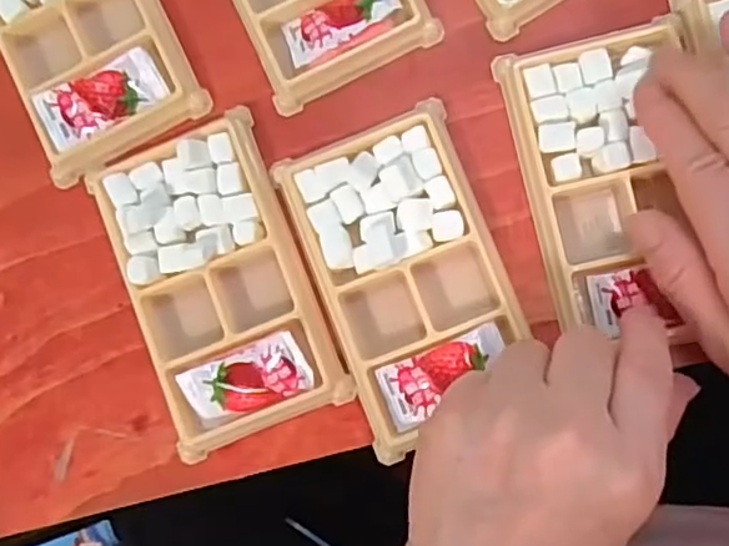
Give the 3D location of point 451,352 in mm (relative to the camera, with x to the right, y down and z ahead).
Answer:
(36, 33, 314)

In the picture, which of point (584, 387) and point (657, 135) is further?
point (657, 135)

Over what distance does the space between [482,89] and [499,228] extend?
6.3cm

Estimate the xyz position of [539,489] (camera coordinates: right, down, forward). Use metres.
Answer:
(0.056, 0.069, 0.239)

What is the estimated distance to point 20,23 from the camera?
0.36 metres

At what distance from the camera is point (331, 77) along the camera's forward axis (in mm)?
339

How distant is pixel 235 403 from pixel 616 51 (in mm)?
221

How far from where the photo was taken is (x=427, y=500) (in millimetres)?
263

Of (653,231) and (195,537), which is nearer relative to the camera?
(653,231)

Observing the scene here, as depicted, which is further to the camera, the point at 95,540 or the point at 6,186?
the point at 95,540

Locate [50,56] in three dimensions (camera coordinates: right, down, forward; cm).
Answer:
(-14.7, -10.2, 36.6)

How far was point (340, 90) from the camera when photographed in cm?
34.5

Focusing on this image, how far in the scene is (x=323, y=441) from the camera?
0.33m

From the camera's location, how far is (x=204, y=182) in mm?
338

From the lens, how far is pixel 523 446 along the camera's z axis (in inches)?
9.49

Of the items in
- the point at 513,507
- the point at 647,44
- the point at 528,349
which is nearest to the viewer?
the point at 513,507

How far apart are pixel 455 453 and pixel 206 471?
13.1 cm

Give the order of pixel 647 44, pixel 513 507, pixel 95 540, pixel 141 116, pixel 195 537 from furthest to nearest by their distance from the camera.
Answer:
1. pixel 95 540
2. pixel 195 537
3. pixel 141 116
4. pixel 647 44
5. pixel 513 507

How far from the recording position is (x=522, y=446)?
9.50 inches

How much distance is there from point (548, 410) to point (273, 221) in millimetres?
148

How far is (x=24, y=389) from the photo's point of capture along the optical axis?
35.5cm

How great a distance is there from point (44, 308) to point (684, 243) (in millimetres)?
277

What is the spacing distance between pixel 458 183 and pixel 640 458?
138 mm
